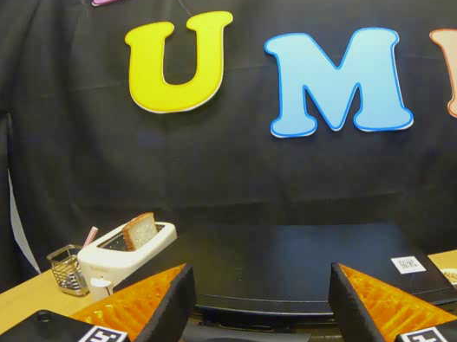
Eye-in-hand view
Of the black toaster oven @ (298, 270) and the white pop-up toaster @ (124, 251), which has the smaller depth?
The black toaster oven
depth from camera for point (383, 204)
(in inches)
About 24.4 inches
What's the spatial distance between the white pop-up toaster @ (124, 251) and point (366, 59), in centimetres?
About 71.3 centimetres
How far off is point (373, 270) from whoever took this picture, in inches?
About 9.5 inches
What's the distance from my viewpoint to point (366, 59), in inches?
About 23.5 inches
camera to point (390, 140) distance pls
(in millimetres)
About 602 millimetres
